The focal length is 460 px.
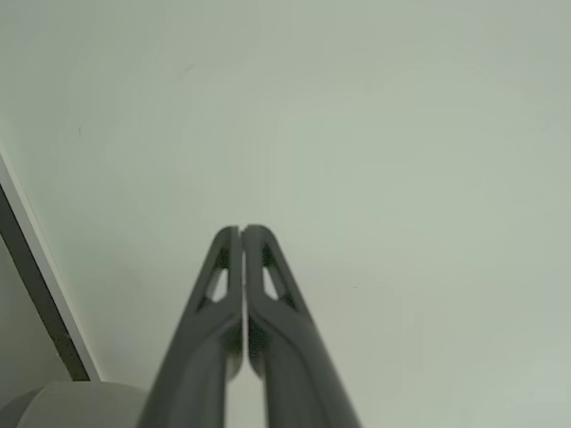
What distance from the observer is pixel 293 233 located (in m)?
0.774

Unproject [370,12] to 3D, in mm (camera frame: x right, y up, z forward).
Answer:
(105, 254, 593)

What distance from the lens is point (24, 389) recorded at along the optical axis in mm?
799

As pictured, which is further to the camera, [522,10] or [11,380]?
[11,380]

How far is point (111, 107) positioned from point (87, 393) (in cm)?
43.8

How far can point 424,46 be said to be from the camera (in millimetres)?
619

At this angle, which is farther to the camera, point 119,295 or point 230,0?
point 119,295

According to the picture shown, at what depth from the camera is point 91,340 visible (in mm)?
912

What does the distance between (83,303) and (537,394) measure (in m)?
0.928

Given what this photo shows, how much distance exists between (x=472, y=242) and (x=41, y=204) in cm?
71.3

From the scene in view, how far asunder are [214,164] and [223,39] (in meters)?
0.186

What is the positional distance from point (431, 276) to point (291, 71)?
17.04 inches

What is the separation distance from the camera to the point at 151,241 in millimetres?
778

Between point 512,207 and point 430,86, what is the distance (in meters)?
0.249

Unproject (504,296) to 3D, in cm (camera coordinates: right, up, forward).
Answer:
(37.8, -14.4, 86.0)

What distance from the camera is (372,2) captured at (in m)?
0.587

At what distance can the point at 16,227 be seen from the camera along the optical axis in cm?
75.0

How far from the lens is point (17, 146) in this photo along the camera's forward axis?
674 mm

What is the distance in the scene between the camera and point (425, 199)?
2.452ft

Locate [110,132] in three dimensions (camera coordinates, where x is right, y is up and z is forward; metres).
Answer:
(-0.262, 0.123, 0.667)

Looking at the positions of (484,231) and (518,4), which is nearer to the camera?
(518,4)

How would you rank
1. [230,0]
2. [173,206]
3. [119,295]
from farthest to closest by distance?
[119,295] → [173,206] → [230,0]

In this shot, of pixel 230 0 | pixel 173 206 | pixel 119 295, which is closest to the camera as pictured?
pixel 230 0
